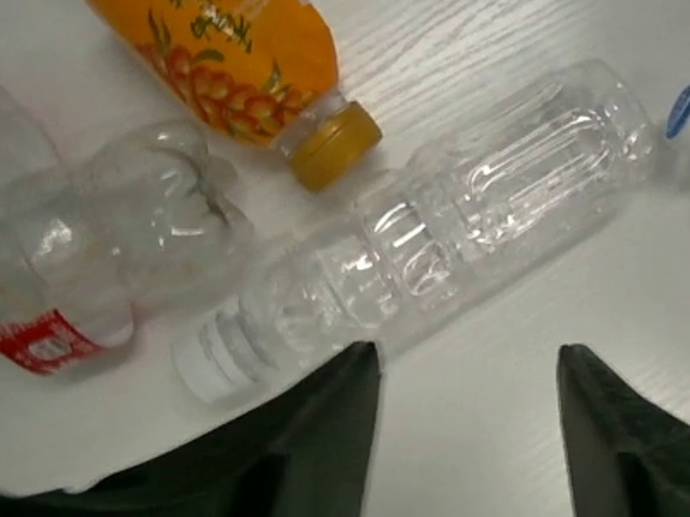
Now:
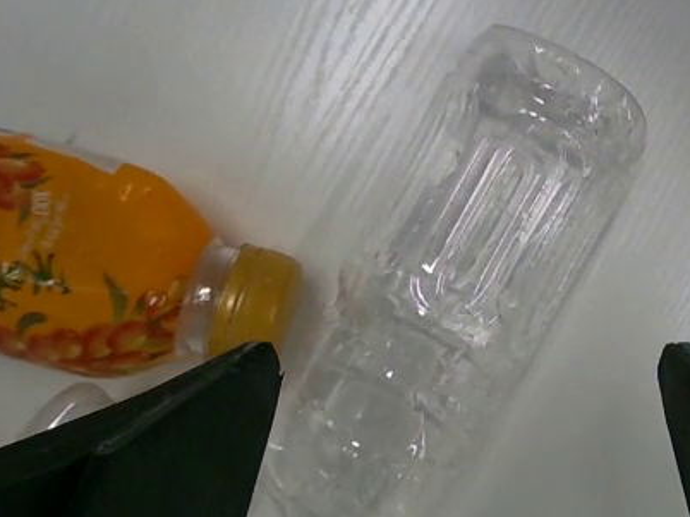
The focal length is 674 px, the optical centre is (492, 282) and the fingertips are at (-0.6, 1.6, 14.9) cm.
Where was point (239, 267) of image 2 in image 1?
[345, 114]
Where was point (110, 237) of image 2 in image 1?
[286, 39]
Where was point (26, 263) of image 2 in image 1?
[234, 19]
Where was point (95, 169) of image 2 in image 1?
out of view
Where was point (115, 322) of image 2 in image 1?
[261, 91]
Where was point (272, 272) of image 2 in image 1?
[364, 130]
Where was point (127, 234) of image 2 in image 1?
[295, 44]
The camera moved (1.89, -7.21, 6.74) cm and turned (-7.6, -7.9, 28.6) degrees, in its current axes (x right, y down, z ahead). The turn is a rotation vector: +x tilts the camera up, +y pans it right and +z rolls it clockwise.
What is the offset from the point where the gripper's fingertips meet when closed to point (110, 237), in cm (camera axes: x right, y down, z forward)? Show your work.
Match in image 1: (286, 39)
Lens distortion: small
Corrected for the turn = (286, 39) rotated by (7.6, 7.9, -28.6) degrees = (262, 59)
Parallax in y = 59 − 237 = -178 px
Pixels from centre = 59 − 282 = -223 px
Depth = (focal length × move down − pixels from centre × move ahead) / parallax = (674 × (-7.21) − (-223) × 6.74) / (-178) = (-4859.54 − (-1503.02)) / (-178) = -3356.52 / (-178) = 18.9 cm
Right of the camera = (x − centre x) × depth / focal length = (110 − 492) × 18.9 / 674 = -10.7 cm
Down from the camera = (y − centre y) × depth / focal length = (237 − 282) × 18.9 / 674 = -1.3 cm
From the fingertips = (right, down, depth) − fingertips = (-10.7, -1.3, 18.9) − (-0.6, 1.6, 14.9) = (-10.1, -2.9, 4.0) cm
Would the fingertips close on that exact spot? no
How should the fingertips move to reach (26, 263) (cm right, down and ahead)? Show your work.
Match in image 1: (234, 19)
Lens distortion: small
Corrected for the turn = (234, 19) rotated by (7.6, 7.9, -28.6) degrees = (210, 68)
Parallax in y = 68 − 263 = -195 px
Pixels from centre = 68 − 282 = -214 px
Depth = (focal length × move down − pixels from centre × move ahead) / parallax = (674 × (-7.21) − (-214) × 6.74) / (-195) = (-4859.54 − (-1442.36)) / (-195) = -3417.18 / (-195) = 17.5 cm
Right of the camera ≈ -12.3 cm
Down from the camera ≈ -0.5 cm
From the fingertips = (right, down, depth) − fingertips = (-12.3, -0.5, 17.5) − (-0.6, 1.6, 14.9) = (-11.7, -2.1, 2.6) cm
Would the fingertips close on that exact spot? no
